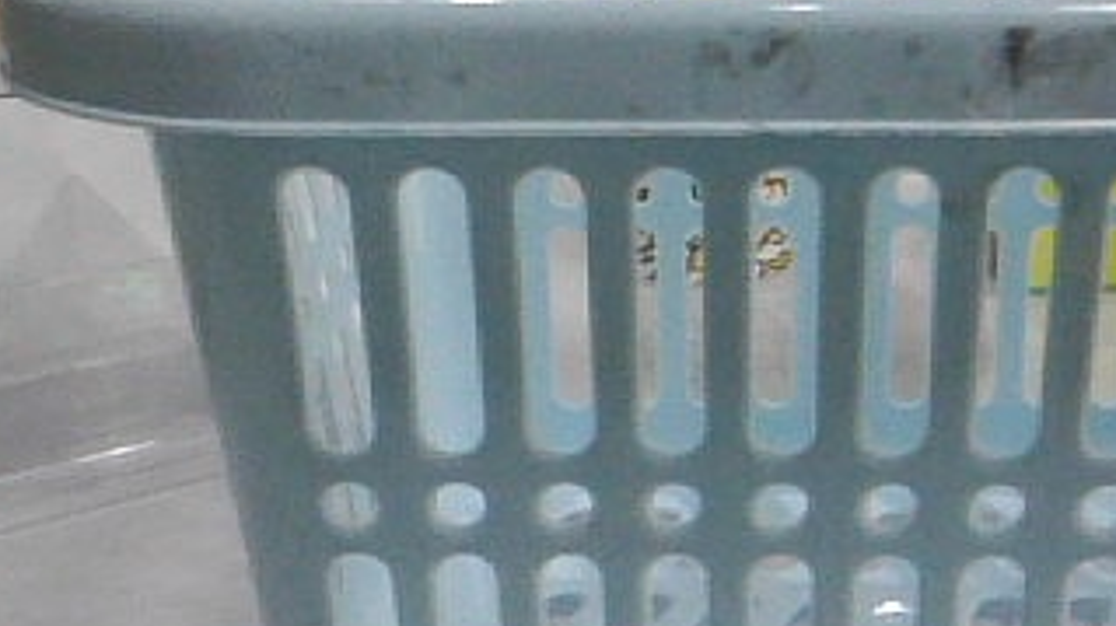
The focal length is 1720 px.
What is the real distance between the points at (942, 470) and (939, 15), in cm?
8.6
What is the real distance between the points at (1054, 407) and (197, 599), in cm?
25.6
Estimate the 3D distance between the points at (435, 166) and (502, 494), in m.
0.061
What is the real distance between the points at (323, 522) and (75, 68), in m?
0.090
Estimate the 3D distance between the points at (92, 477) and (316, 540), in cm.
23.6
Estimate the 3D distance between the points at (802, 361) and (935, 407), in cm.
2.4
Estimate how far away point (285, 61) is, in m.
0.247
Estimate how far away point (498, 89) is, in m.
0.249
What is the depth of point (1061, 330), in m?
0.284
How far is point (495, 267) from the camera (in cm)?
28.2
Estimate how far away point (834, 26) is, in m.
0.245
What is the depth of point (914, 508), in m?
0.303
